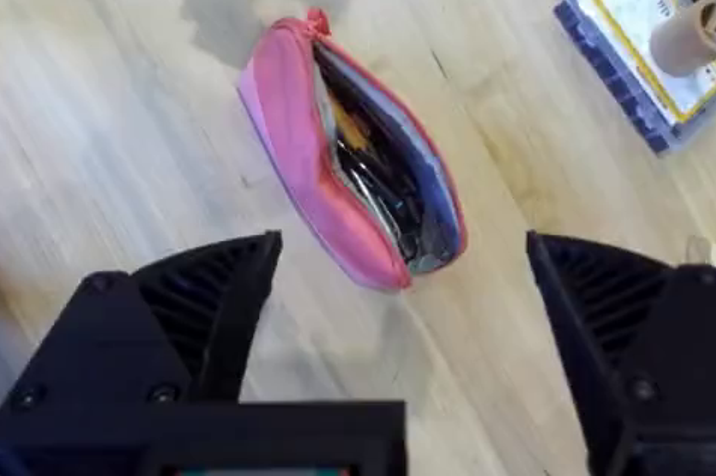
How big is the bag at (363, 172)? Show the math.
Actual span ≈ 22.5 cm
Opposite edges: (268, 31), (429, 271)
Span in pixels = √((429 - 268)² + (271 - 31)²) = 289 px
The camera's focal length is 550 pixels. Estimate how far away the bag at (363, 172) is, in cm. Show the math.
Depth = focal length × actual span / span in pixels = 550 × 22.5 / 289 = 42.8 cm
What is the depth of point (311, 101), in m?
0.381
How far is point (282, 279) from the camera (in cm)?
44.4
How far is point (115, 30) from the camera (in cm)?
43.5
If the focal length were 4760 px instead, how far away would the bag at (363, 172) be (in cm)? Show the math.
Depth = focal length × actual span / span in pixels = 4760 × 22.5 / 289 = 370.6 cm
